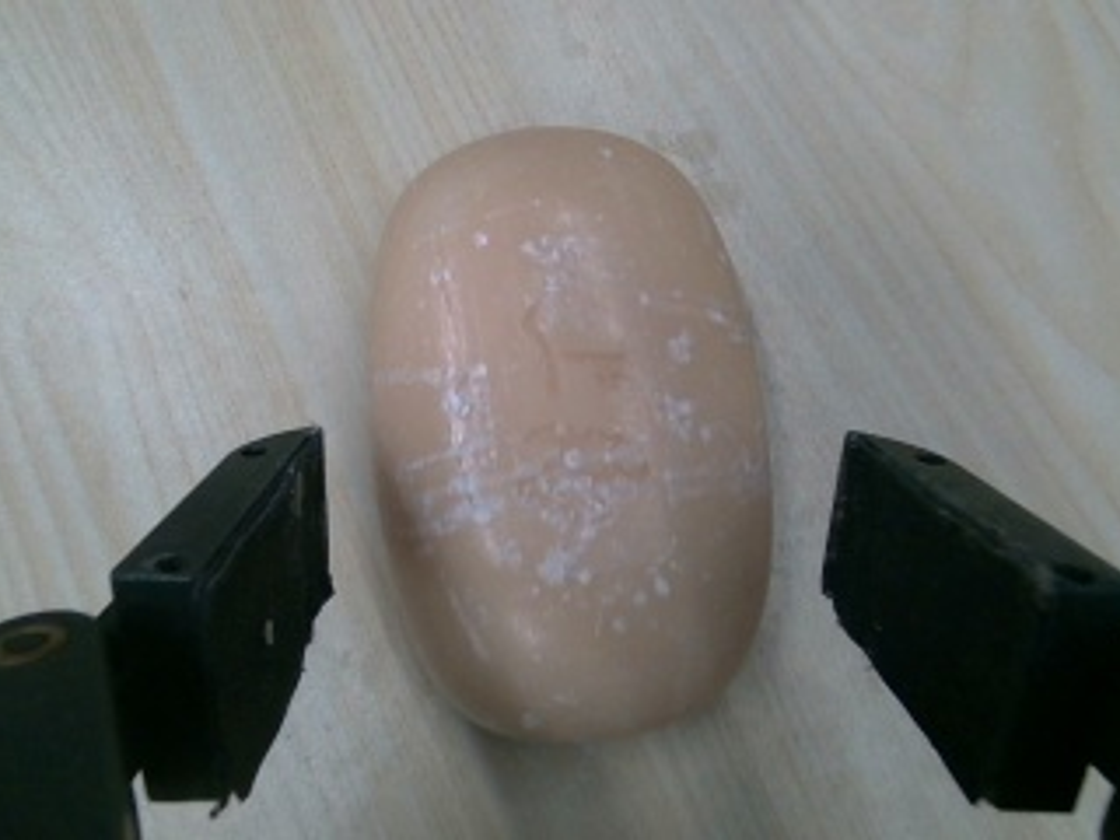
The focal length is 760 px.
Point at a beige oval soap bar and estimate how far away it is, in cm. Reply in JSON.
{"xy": [568, 393], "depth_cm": 10.5}
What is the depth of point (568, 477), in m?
0.103
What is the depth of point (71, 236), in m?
0.135
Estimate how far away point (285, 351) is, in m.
0.134
